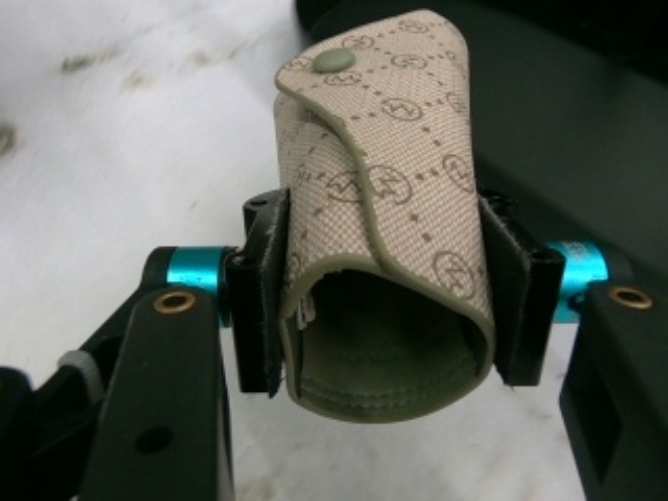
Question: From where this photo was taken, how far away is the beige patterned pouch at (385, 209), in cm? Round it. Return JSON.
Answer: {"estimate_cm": 8}

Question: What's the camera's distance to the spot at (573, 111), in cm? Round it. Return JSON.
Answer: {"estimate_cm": 21}

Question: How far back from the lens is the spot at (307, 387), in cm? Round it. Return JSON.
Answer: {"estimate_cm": 10}

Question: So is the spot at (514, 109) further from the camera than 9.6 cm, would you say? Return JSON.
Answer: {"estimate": true}

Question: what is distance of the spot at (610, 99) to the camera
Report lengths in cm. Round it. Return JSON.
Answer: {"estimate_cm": 22}

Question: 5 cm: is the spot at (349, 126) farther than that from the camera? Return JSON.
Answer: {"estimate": true}

